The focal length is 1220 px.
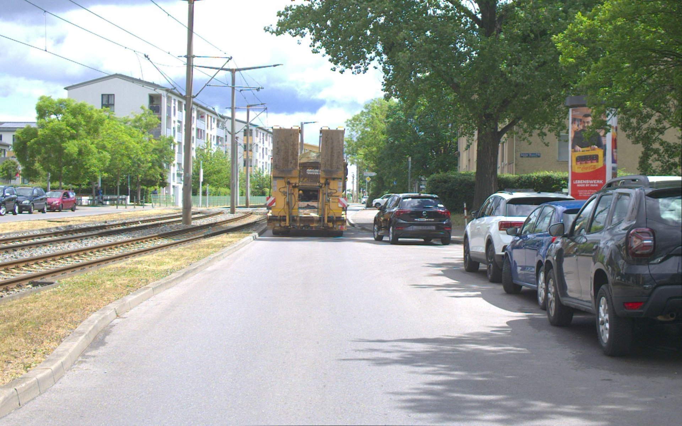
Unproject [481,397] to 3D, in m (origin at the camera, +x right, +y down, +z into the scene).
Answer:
(1.09, 1.44, 9.32)

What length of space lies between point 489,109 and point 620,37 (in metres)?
19.6

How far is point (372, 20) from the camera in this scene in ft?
139

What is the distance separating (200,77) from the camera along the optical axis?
51.6m

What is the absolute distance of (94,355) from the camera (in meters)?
11.3

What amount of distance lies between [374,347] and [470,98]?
3385 centimetres

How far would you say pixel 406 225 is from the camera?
33.9 meters

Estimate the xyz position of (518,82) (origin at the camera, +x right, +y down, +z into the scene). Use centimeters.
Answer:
(705, -493, 4782)

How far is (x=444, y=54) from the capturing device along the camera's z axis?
41745 millimetres

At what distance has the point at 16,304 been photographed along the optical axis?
15868mm

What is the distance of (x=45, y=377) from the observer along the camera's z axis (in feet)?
30.7

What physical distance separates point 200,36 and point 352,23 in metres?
9.31

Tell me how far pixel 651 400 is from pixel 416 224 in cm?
2439

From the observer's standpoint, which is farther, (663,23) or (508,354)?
(663,23)

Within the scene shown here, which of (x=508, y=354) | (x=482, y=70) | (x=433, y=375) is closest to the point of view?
(x=433, y=375)

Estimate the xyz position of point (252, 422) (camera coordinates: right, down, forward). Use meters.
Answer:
(-0.59, 1.45, 8.28)

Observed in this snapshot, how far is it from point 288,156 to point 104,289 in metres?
20.7

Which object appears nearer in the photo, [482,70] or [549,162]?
[482,70]

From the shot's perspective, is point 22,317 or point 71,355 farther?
point 22,317

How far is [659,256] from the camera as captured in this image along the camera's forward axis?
35.7ft

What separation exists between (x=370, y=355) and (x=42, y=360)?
10.2ft

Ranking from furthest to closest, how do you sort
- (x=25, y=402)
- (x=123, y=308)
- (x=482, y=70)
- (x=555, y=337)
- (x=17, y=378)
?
1. (x=482, y=70)
2. (x=123, y=308)
3. (x=555, y=337)
4. (x=17, y=378)
5. (x=25, y=402)

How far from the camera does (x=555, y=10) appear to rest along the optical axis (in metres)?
40.9
